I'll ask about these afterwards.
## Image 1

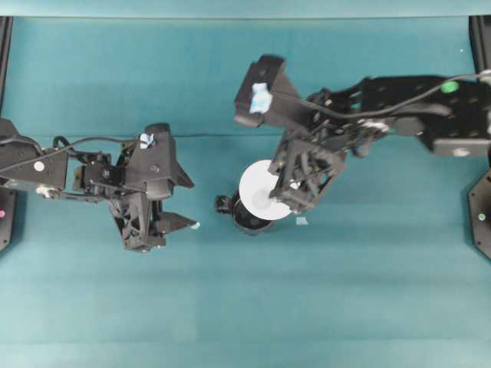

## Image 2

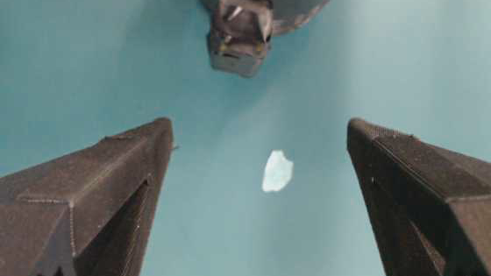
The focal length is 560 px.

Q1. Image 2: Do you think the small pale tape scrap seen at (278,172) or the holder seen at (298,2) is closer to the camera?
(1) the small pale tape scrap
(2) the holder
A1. 2

